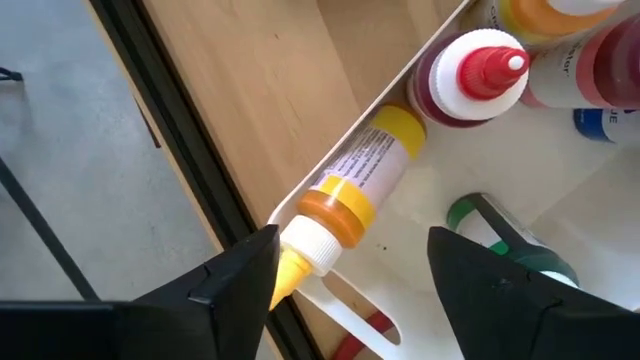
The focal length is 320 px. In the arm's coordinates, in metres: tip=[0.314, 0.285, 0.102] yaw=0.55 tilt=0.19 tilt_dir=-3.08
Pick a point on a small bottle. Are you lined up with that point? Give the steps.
Small bottle: at (341, 201)
Spot straight below the gripper: (358, 208)
Error right in the image ≈ -0.007 m
Error up in the image ≈ 0.003 m
Image right, in the arm's axes = (cos(yaw), sin(yaw)) = (cos(0.55), sin(0.55)) = (0.853, 0.523)
Image up, in the arm's axes = (-sin(yaw), cos(yaw)) = (-0.523, 0.853)
Move = error right × image right + error up × image up = -0.007 × (0.853, 0.523) + 0.003 × (-0.523, 0.853) = (-0.008, -0.001) m
Goal = tip + move = (0.314, 0.285) + (-0.008, -0.001) = (0.306, 0.284) m
Length of the move = √((-0.008)² + (-0.001)²) = 0.008 m
Lined up (within 0.02 m)? 0.008 < 0.02, so yes
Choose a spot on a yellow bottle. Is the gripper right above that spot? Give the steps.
Yellow bottle: at (538, 20)
Spot straight below the gripper: (358, 208)
Error right in the image ≈ 0.061 m
Error up in the image ≈ 0.072 m
Image right, in the arm's axes = (cos(yaw), sin(yaw)) = (cos(0.55), sin(0.55)) = (0.853, 0.523)
Image up, in the arm's axes = (-sin(yaw), cos(yaw)) = (-0.523, 0.853)
Move = error right × image right + error up × image up = 0.061 × (0.853, 0.523) + 0.072 × (-0.523, 0.853) = (0.014, 0.093) m
Goal = tip + move = (0.314, 0.285) + (0.014, 0.093) = (0.328, 0.378) m
Length of the move = √(0.014² + 0.093²) = 0.094 m
Lined up (within 0.02 m)? 0.094 ≥ 0.02, so no
